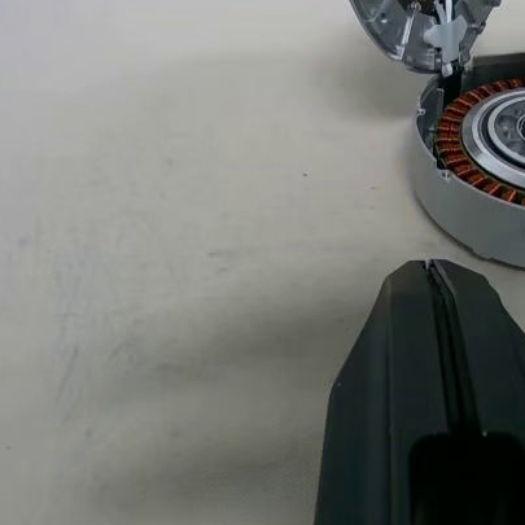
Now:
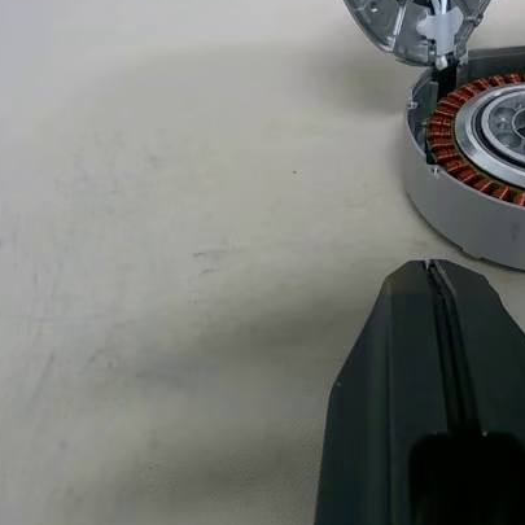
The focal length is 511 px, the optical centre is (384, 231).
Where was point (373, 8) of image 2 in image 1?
[383, 19]
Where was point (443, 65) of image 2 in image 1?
[449, 72]
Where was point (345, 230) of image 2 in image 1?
[355, 230]
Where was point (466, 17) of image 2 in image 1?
[469, 25]
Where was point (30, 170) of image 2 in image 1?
[50, 173]
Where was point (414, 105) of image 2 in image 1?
[422, 112]
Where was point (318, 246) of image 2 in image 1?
[329, 246]
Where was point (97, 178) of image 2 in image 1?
[115, 180]
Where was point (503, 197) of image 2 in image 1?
[512, 199]
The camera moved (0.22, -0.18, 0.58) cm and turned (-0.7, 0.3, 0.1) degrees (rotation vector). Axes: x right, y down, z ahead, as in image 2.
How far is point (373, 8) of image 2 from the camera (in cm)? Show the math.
Same point in image 1: (383, 19)
Lens distortion: small
Without the rotation = (383, 19) rotated by (0.7, -0.3, -0.1) degrees = (380, 12)
Parallax in x = 380 − 373 = 7 px, too small to triangulate
Depth ≈ 15.5 cm
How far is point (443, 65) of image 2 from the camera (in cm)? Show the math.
Same point in image 1: (449, 72)
Lens distortion: small
Without the rotation = (449, 72) rotated by (0.7, -0.3, -0.1) degrees = (446, 65)
Parallax in x = 446 − 443 = 3 px, too small to triangulate
Depth ≈ 18.3 cm
